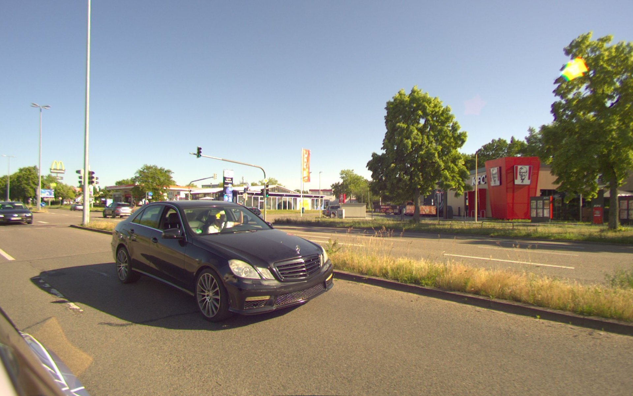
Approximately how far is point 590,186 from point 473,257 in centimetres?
1855

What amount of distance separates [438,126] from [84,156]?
24128 mm

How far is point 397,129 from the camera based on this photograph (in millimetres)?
28133

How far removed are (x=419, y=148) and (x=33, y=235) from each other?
79.5 ft

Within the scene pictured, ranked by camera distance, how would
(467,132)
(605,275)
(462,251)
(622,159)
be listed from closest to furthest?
(605,275) → (462,251) → (622,159) → (467,132)

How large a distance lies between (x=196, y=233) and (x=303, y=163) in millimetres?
39449

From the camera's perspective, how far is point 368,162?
29.3 metres

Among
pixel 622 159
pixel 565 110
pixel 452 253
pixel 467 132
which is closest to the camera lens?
pixel 452 253

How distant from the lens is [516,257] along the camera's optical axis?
388 inches

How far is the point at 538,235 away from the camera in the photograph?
1731 centimetres

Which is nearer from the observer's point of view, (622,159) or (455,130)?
(622,159)

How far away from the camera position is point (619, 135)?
16682mm

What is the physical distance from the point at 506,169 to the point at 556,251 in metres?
22.6

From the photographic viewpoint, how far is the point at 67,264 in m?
7.77

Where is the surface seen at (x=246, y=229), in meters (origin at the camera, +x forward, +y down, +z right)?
(6.12, 0.58, -1.21)

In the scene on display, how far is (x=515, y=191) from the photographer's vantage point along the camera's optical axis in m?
31.6

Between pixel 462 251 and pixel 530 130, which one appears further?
pixel 530 130

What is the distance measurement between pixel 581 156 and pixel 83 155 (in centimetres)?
2707

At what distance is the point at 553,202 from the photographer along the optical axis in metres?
28.7

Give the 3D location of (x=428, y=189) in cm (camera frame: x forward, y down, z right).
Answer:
(2757, -58, 980)

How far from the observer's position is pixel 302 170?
1742 inches

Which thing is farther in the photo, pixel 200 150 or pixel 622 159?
pixel 200 150

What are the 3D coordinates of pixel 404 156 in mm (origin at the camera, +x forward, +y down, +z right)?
(26170, -3077, 7391)
